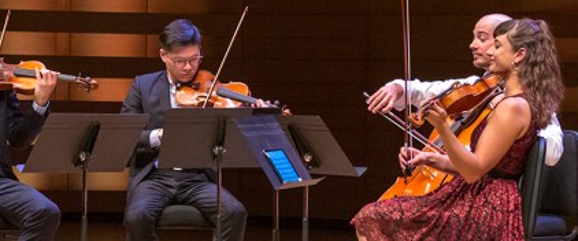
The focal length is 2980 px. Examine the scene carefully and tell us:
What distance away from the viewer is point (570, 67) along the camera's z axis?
17499mm

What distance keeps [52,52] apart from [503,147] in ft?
34.1

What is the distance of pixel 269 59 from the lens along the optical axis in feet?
62.0

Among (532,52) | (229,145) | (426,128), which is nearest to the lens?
(532,52)

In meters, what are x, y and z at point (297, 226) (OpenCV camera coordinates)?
(0.06, 0.67, 18.86)

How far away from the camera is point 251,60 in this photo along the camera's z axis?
62.2 ft

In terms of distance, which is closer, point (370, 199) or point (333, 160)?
point (333, 160)

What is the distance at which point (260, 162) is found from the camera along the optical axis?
950cm

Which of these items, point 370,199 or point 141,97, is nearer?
point 141,97

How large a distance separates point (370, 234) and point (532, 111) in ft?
1.99

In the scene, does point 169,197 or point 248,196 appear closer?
point 169,197

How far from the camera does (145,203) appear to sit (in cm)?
1150

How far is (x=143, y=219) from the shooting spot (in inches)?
450

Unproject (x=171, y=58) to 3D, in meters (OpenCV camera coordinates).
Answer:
(-0.46, -0.24, 11.65)

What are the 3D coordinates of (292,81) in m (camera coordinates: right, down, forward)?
(0.02, -0.25, 18.82)

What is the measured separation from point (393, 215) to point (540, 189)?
1.78 ft

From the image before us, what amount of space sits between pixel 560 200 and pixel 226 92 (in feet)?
4.31

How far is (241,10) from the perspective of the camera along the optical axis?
62.2 feet

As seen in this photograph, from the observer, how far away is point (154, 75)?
473 inches

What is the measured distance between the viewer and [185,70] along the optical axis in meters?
11.6

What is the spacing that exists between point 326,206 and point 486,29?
841cm

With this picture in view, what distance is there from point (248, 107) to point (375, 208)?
1620mm

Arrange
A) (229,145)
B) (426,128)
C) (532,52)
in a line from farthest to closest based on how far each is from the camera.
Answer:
(426,128), (229,145), (532,52)
